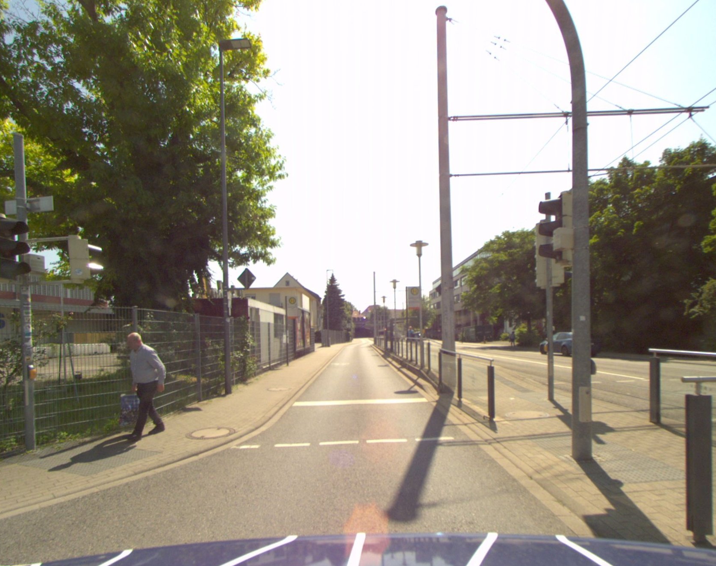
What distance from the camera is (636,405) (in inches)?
269

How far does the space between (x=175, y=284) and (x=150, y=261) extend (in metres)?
0.96

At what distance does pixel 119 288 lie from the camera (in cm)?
1349

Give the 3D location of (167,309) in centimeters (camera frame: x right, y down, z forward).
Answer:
(-625, 90, 1281)

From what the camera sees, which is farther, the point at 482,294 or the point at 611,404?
the point at 482,294

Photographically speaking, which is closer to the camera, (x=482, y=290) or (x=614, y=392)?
(x=614, y=392)

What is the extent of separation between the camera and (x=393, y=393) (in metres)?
10.1

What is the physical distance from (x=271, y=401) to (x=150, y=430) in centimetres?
381

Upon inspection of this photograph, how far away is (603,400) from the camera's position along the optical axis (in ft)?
24.2

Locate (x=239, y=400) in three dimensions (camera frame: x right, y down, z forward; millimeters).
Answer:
(-3048, 3020, 9656)

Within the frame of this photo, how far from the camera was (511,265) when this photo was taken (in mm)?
37473

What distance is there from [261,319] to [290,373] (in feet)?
9.34

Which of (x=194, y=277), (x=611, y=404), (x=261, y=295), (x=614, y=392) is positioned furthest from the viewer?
(x=261, y=295)

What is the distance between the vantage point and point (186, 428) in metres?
6.86

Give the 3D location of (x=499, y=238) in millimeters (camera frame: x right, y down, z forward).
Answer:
(13700, -4069, 38752)

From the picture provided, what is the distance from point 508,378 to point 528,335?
2958 centimetres

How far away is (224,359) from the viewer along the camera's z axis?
1000 centimetres

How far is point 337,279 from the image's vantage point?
7150 cm

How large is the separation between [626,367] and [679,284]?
54.4ft

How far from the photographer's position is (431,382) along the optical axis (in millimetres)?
10613

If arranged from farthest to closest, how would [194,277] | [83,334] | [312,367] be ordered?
[312,367]
[194,277]
[83,334]

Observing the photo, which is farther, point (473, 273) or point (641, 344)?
point (473, 273)

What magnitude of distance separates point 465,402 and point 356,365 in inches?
504
